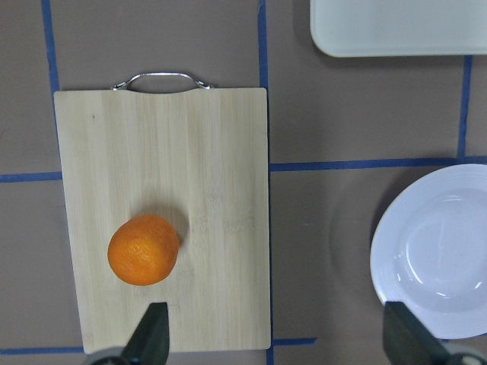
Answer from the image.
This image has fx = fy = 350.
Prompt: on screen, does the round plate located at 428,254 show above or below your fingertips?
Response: above

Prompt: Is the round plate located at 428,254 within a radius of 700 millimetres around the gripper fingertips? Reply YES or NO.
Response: YES

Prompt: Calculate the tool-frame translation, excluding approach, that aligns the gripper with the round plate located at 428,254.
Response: right 201 millimetres; down 51 millimetres

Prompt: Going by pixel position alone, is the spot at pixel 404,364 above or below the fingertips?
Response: below

